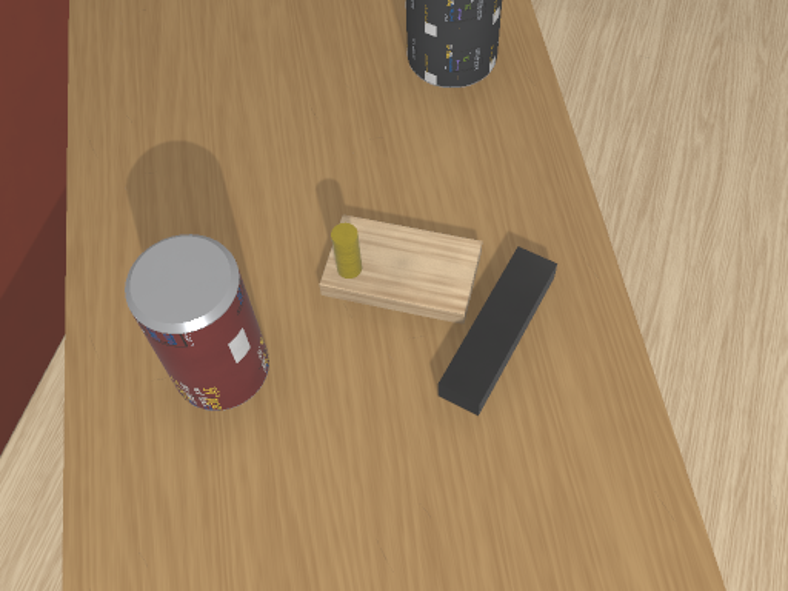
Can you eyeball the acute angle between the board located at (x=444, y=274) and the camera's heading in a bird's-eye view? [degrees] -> 72 deg
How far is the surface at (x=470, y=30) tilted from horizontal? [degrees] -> 90 deg
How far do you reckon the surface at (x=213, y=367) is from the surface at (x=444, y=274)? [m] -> 0.18 meters
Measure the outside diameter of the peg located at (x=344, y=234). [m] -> 0.02 meters
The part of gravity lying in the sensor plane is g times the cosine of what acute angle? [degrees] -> 61 deg
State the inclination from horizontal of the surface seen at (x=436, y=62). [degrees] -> 90 deg
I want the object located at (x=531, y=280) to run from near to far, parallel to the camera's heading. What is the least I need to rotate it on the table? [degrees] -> 33 deg
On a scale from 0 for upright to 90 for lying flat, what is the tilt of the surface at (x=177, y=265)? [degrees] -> 90 deg
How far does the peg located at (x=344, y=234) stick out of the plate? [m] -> 0.04 meters
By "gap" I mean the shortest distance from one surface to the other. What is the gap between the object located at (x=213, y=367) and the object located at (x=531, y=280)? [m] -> 0.12 meters
